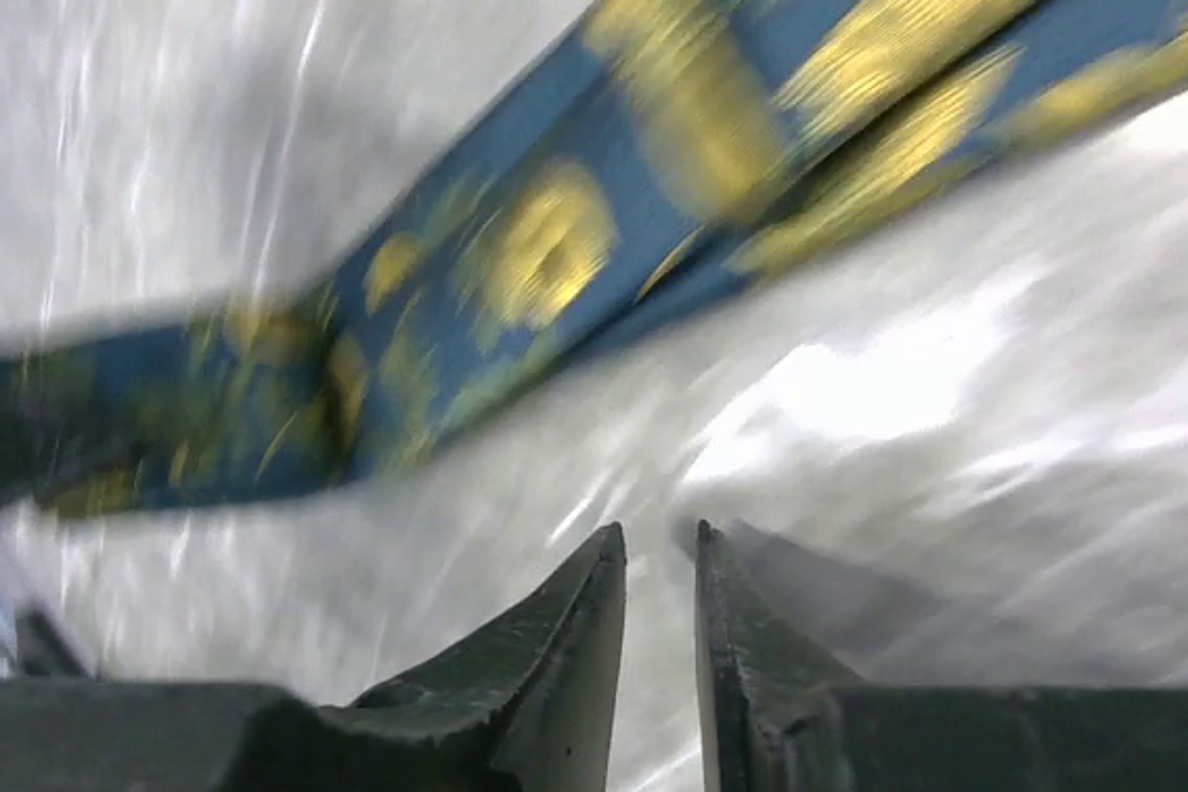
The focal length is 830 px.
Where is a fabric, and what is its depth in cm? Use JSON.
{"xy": [751, 103], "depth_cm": 11.5}
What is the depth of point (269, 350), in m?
0.190
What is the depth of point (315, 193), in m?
0.210
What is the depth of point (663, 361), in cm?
15.1
